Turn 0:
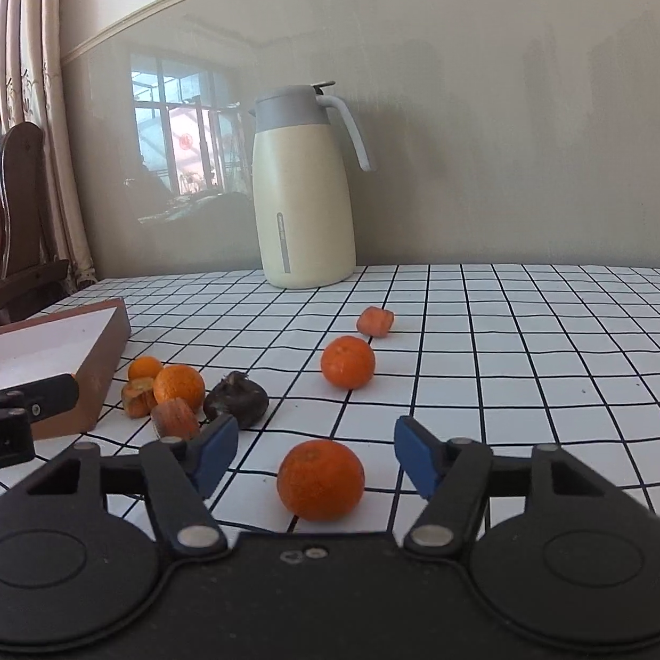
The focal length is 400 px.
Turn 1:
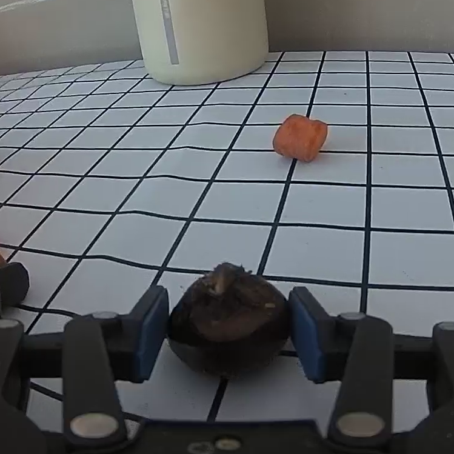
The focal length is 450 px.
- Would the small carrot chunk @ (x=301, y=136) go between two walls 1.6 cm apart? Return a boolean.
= False
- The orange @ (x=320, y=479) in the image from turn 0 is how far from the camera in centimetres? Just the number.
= 16.7
